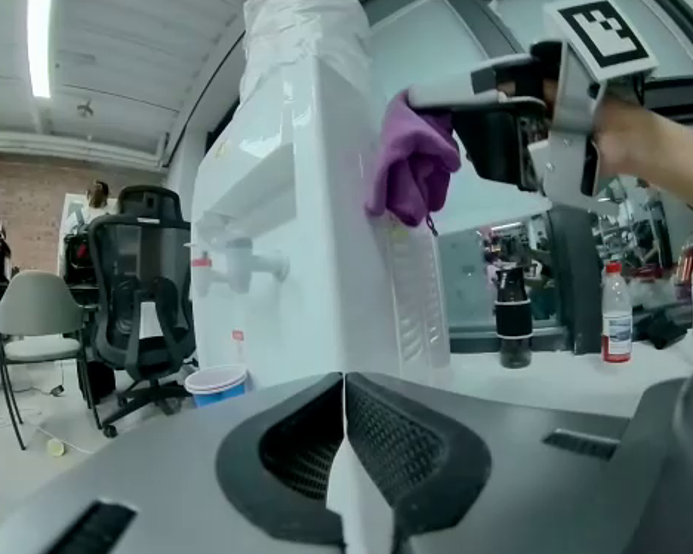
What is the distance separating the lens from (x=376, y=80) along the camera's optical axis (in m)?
0.326

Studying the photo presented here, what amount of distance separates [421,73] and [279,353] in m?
1.124

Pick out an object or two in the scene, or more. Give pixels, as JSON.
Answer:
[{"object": "dispenser", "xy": [293, 257]}]

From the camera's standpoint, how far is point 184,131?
2019mm

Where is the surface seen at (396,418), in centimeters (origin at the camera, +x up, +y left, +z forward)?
(-5.3, -1.9, 7.5)

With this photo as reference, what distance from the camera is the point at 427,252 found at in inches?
11.48

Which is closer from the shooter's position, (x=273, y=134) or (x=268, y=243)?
(x=273, y=134)

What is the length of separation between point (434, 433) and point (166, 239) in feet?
3.753

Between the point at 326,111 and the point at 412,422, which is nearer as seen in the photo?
the point at 412,422

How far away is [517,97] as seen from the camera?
0.105 m

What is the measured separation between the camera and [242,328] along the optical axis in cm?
25.8

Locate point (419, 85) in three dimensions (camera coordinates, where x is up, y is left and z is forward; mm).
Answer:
(155, -61, 141)

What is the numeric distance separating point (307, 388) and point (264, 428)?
0.034 metres

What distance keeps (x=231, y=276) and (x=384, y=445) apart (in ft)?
0.520

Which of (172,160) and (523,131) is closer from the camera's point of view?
(523,131)

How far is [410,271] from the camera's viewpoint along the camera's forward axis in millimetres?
238

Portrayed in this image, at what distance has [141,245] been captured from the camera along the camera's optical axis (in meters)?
0.734

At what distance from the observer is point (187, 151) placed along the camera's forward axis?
1.950 m
